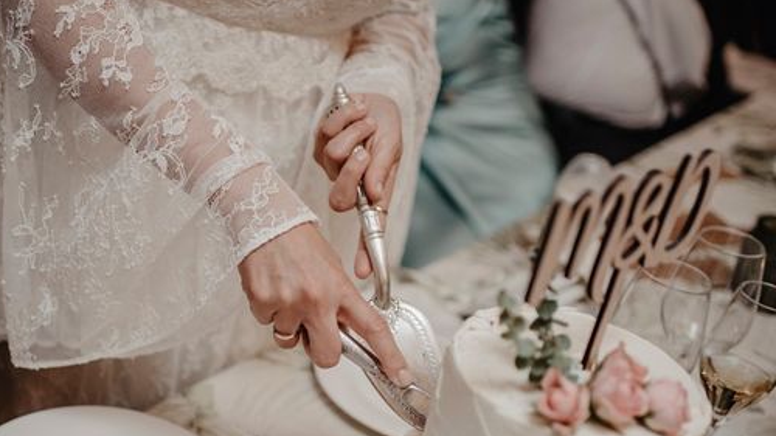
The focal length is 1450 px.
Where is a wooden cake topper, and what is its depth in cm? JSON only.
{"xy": [623, 233], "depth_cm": 88.3}
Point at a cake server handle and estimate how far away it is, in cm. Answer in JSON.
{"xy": [370, 225], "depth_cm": 113.7}
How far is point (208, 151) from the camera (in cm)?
106.2
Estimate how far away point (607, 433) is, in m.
0.885
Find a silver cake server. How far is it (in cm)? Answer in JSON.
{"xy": [394, 314], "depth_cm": 115.9}
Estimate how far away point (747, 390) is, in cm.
115.3
